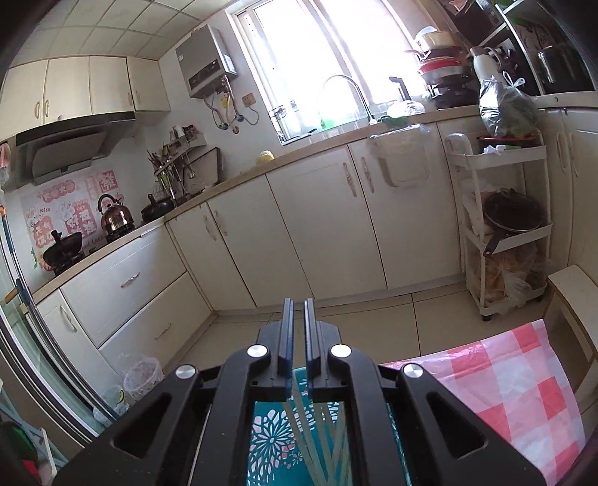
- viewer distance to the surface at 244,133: 142.9 centimeters
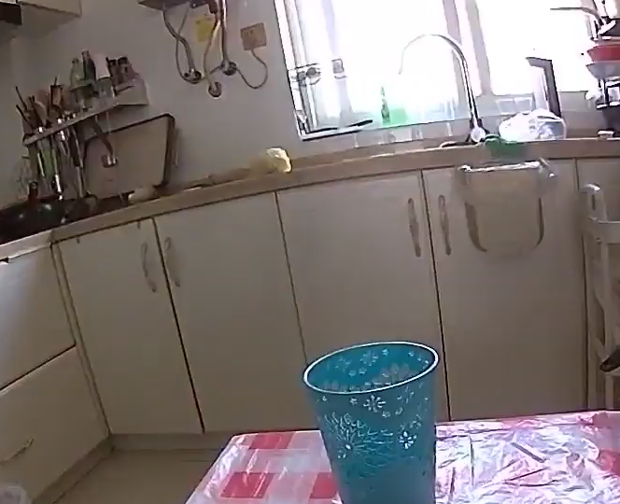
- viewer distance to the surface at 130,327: 167.4 centimeters
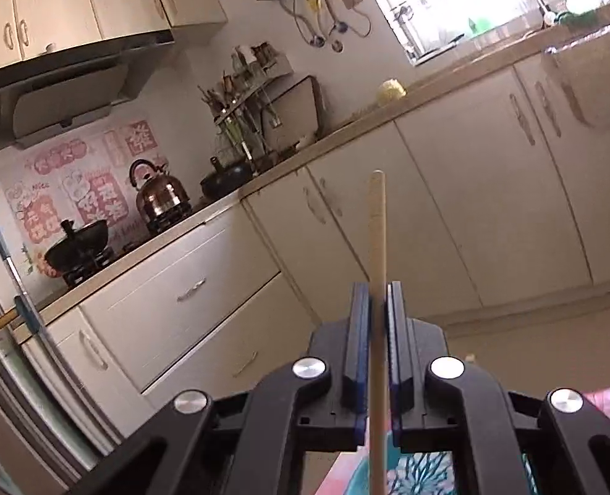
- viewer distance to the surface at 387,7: 134.3 centimeters
